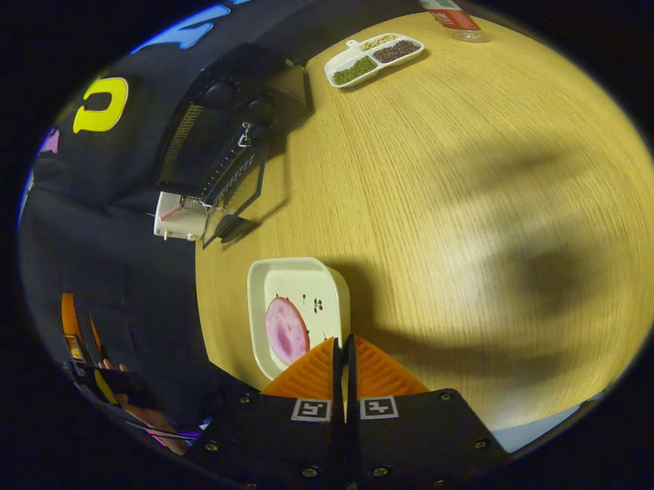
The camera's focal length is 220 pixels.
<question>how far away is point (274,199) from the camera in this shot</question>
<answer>Somewhere near 29.8 cm.</answer>
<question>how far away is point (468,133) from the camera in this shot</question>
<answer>Somewhere near 12.0 cm.</answer>
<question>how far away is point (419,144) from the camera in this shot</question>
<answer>Somewhere near 15.1 cm.</answer>
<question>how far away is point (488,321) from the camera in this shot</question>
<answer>Somewhere near 10.2 cm.</answer>
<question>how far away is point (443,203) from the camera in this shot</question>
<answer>Somewhere near 13.6 cm.</answer>
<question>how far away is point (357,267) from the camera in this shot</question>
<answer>Somewhere near 18.5 cm.</answer>
